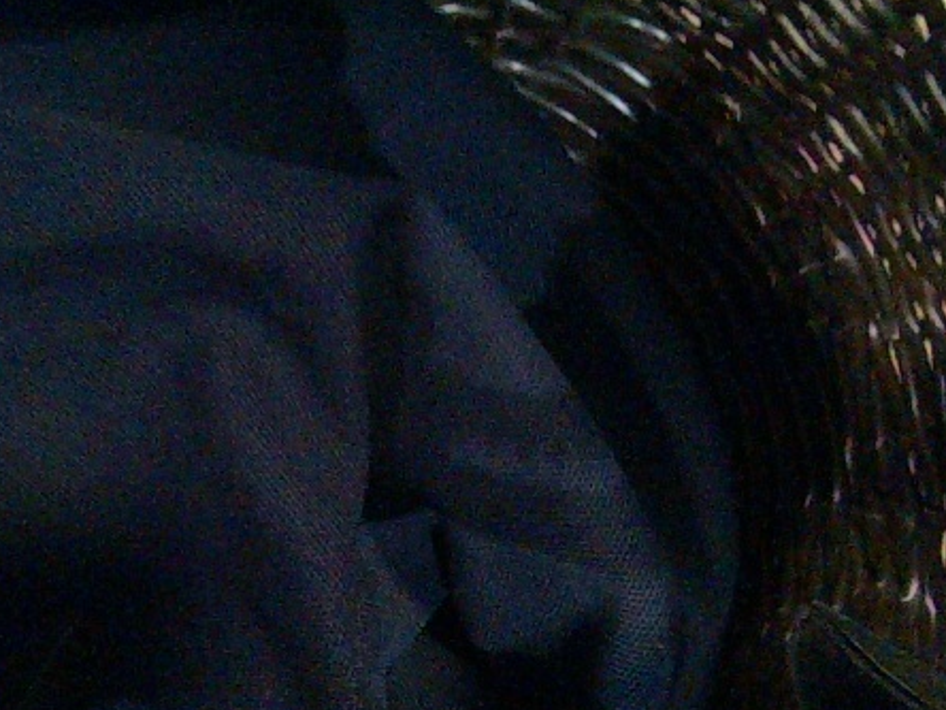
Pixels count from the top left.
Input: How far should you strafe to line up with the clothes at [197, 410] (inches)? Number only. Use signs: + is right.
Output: -1
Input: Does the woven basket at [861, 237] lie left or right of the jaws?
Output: right
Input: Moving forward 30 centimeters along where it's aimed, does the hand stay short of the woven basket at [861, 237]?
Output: no
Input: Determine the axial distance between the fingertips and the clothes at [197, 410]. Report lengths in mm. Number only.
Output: 27
